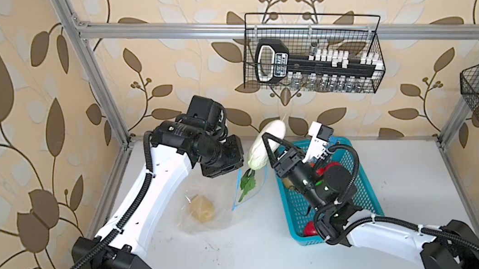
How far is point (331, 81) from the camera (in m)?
0.890
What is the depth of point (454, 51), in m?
0.998
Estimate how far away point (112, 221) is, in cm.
47.9
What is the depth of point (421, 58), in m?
1.001
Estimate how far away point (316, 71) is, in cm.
85.9
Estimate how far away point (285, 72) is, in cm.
87.3
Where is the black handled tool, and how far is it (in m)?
(273, 63), 0.853 m
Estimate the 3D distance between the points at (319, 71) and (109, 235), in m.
0.625
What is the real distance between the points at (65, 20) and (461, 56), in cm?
112.6
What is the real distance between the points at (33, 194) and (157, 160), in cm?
45.3
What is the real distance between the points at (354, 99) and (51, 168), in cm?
92.4
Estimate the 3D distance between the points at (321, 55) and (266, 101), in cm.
34.0
